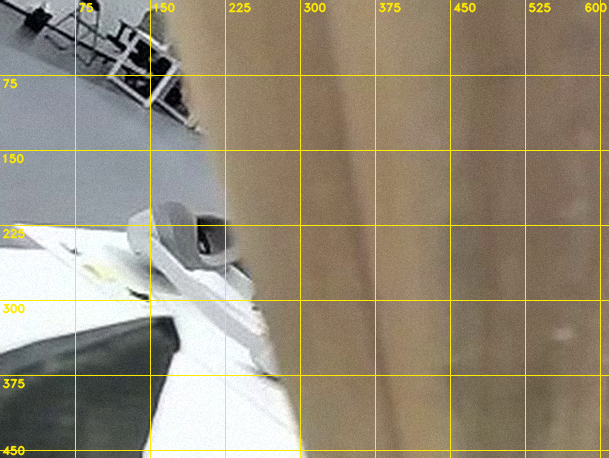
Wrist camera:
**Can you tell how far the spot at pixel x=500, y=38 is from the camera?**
Around 50 millimetres

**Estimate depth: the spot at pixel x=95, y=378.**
Around 79 millimetres

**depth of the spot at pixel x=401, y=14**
Around 49 millimetres

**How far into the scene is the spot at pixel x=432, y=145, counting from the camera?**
Around 51 millimetres

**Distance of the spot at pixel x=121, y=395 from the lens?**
Around 85 millimetres

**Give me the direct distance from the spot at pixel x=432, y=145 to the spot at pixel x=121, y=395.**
Around 54 millimetres

